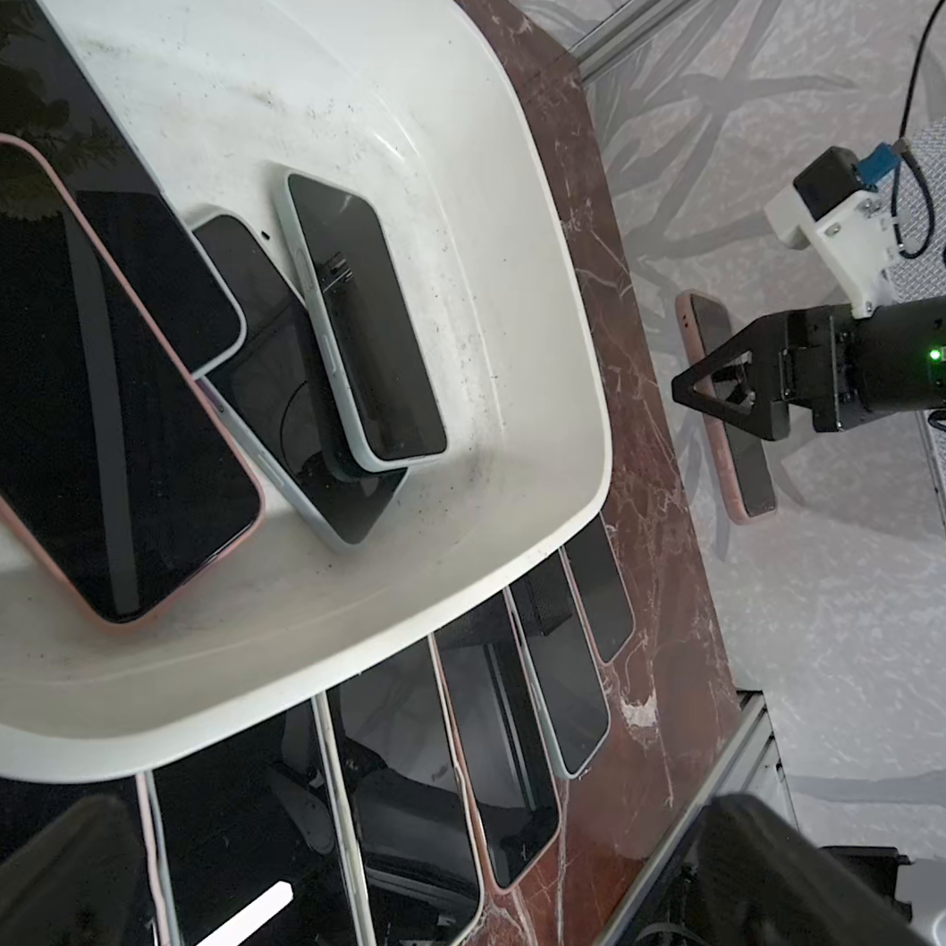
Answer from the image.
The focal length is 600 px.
Where is the pink-cased phone at x=26, y=372 left-right relative to the gripper fingers, and how far, in inches? Format: JSON Use signs: + is right.
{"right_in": -4.9}
Where is the storage box at x=488, y=166 left-right relative to the gripper fingers, and how far, in inches? Format: JSON Count right as positive.
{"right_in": 1.8}
Do the fingers need to come up or go down in the wrist cam's view to aim at the storage box at x=488, y=166? Format: JSON
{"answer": "up"}
